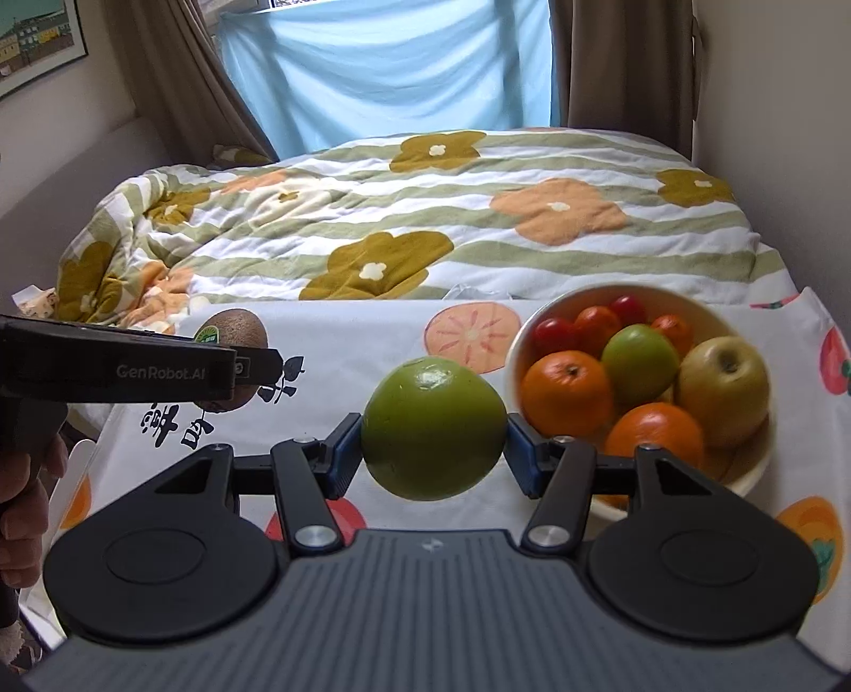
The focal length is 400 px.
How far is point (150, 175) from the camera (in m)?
0.96
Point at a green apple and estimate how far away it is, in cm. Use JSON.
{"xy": [433, 429], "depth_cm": 11.3}
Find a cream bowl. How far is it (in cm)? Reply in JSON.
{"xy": [513, 368], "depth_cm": 25.3}
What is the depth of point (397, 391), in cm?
12.1
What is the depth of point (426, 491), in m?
0.12
